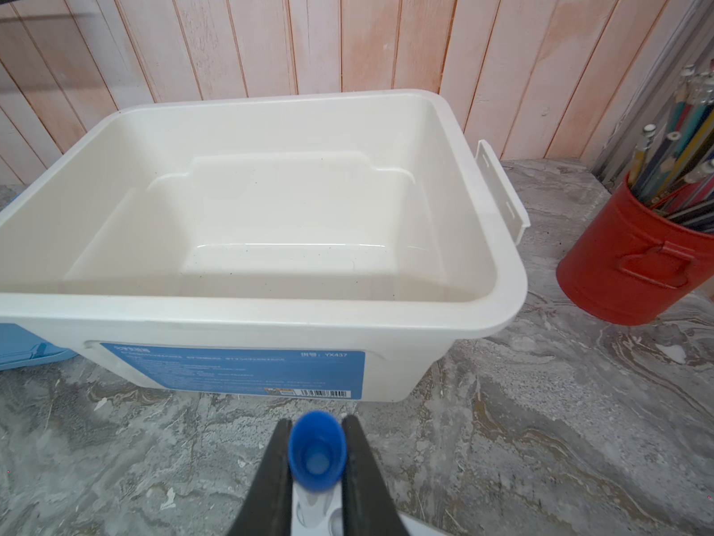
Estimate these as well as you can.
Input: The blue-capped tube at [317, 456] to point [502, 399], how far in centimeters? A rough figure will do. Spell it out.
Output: twenty-six centimetres
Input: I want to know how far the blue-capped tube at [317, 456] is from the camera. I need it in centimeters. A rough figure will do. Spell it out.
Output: eight centimetres
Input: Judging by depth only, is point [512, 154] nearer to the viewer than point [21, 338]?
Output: no
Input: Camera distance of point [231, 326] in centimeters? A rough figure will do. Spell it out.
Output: fourteen centimetres
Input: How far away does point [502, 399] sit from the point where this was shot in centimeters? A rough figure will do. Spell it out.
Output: twenty-nine centimetres
